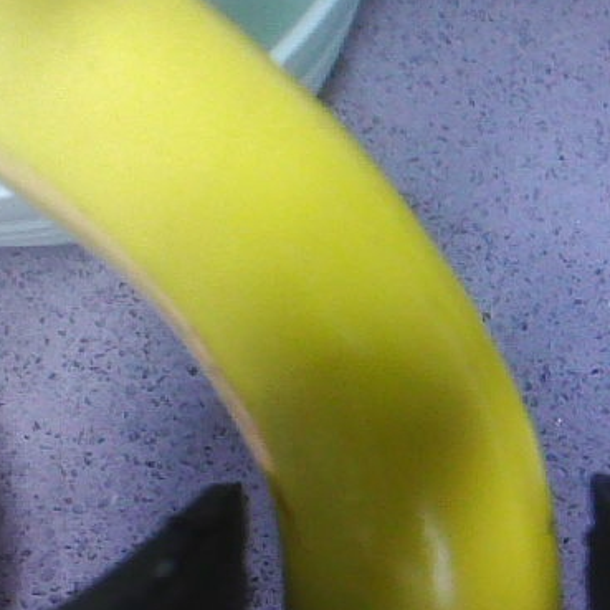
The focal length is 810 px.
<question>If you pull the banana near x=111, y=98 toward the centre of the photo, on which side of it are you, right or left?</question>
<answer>right</answer>
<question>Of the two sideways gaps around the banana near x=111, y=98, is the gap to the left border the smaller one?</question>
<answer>yes</answer>
